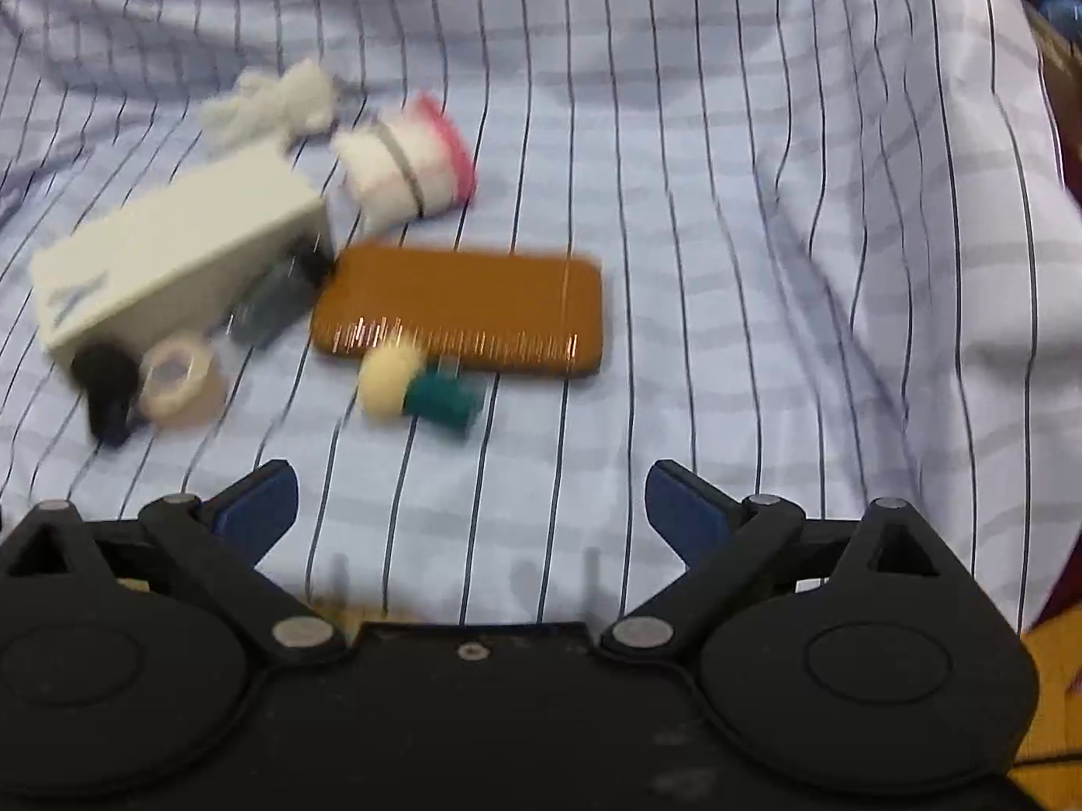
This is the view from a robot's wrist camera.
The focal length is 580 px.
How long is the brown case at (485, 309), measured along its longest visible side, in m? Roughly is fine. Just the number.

0.15

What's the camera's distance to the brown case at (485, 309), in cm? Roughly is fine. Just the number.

30

